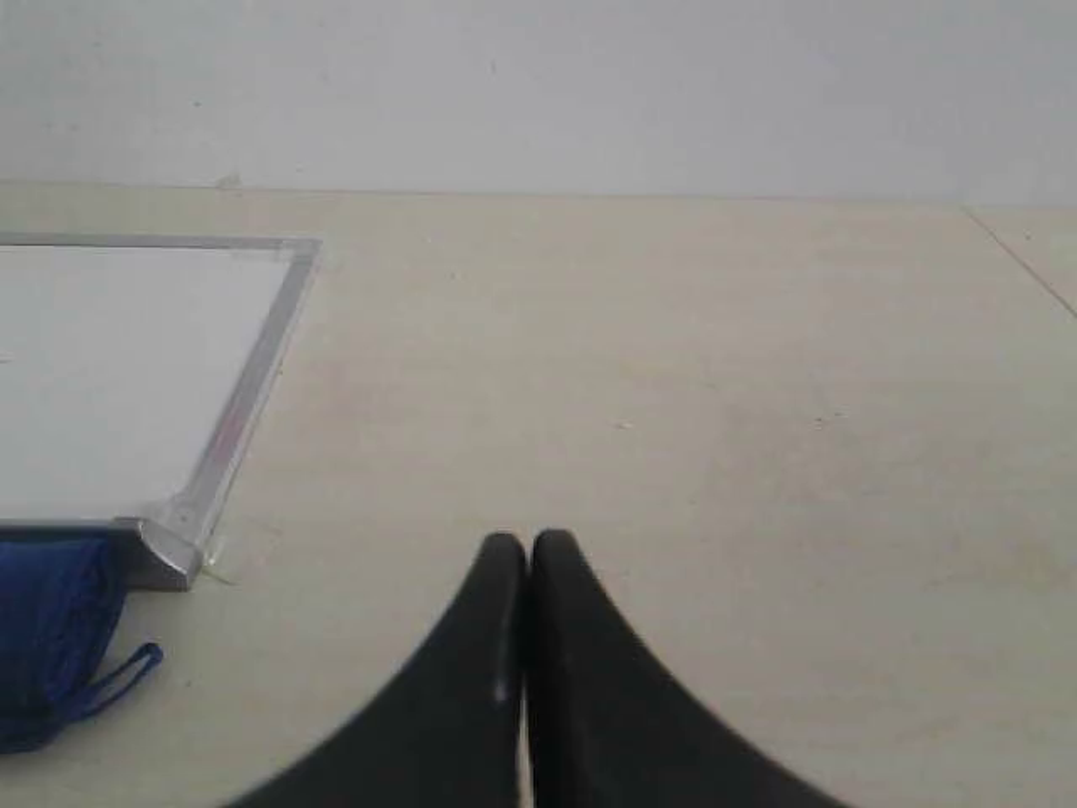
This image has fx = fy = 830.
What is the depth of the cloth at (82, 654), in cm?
30.1
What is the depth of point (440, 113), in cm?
62.9
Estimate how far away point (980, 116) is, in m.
0.628
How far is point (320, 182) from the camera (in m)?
0.663
